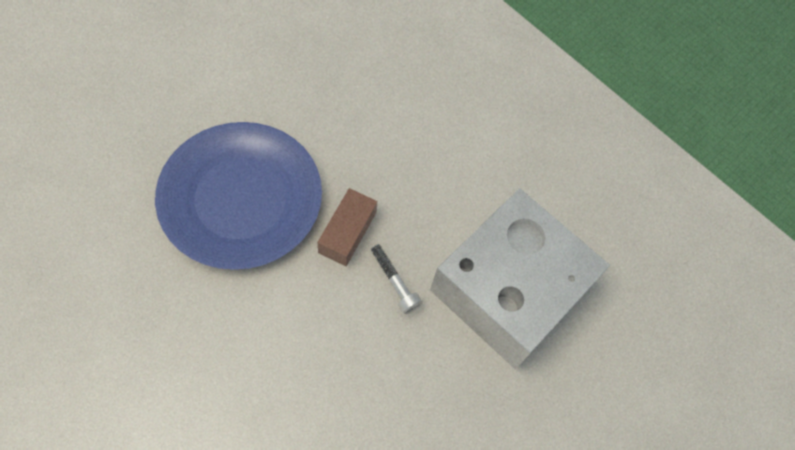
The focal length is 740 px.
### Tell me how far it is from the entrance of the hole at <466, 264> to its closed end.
~24 millimeters

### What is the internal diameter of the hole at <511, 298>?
~21 millimeters

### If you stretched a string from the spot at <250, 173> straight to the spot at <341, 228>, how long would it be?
~102 millimeters

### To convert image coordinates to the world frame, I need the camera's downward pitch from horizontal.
~66°

